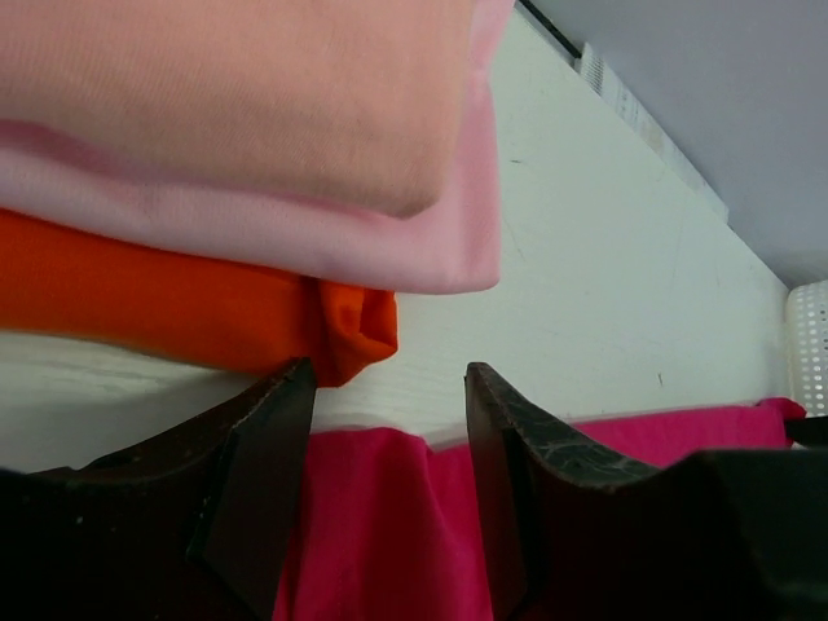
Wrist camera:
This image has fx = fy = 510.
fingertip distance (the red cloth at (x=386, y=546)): 2.2 inches.
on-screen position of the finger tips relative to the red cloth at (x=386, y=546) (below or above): Above.
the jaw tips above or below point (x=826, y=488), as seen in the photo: Above.
